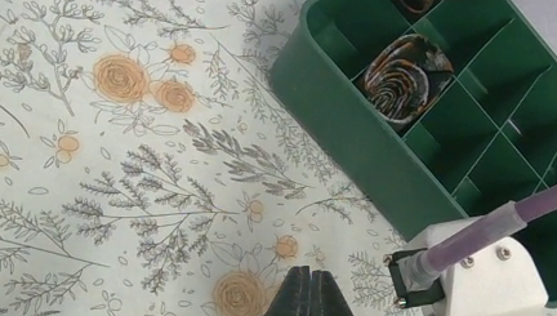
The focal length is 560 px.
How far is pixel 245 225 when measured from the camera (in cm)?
41.6

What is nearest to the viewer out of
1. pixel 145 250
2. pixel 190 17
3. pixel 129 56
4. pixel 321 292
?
pixel 321 292

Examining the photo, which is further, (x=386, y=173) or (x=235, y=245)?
(x=386, y=173)

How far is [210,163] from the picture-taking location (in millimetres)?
424

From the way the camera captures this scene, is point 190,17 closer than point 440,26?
Yes

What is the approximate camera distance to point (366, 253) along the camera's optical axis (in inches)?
17.73

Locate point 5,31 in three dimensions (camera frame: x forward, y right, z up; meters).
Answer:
(0.400, -0.185, 0.085)

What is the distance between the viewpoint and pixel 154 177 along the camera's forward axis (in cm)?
40.1

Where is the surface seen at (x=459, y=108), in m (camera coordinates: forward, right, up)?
(0.491, 0.163, 0.043)

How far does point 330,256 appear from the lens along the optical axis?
1.429ft

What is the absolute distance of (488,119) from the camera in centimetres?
47.8

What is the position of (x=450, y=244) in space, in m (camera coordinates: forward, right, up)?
(0.194, 0.062, -0.031)

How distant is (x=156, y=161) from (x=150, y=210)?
37 millimetres

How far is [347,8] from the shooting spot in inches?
19.87

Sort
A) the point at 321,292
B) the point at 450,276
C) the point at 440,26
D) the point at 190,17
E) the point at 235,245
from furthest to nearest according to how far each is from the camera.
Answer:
the point at 440,26
the point at 190,17
the point at 235,245
the point at 450,276
the point at 321,292

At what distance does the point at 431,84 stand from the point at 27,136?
0.307 metres

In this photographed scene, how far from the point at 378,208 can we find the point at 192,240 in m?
0.165

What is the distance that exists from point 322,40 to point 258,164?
146mm

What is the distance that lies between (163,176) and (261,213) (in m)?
0.078

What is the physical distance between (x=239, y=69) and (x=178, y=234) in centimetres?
15.2

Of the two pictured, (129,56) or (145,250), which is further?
(129,56)

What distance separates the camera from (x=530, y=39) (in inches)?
20.74

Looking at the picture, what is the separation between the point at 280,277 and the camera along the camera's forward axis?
410 millimetres
